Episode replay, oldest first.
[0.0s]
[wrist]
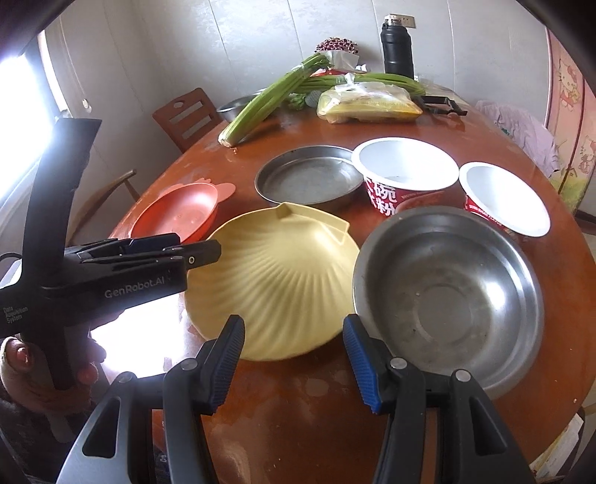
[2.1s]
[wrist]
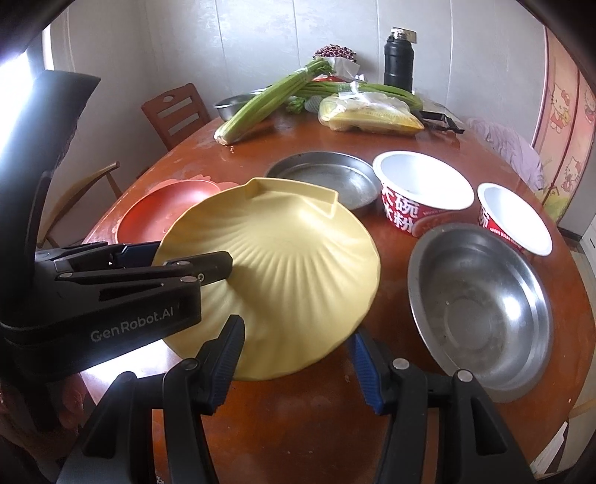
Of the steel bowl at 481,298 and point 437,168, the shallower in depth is the steel bowl at 481,298.
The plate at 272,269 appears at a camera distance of 5.9 in.
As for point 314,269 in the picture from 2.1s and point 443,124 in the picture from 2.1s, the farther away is point 443,124 in the picture from 2.1s.
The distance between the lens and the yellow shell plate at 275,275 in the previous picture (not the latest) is 7.4 in.
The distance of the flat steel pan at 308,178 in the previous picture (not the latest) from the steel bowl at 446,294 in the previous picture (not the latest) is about 8.5 in.
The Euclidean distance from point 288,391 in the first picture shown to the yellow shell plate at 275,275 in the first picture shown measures 3.6 in.
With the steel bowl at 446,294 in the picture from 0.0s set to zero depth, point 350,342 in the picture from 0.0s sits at -1.8 in.
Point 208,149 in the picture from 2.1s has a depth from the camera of 16.2 in.
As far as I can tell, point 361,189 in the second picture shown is 10.3 in from the camera.
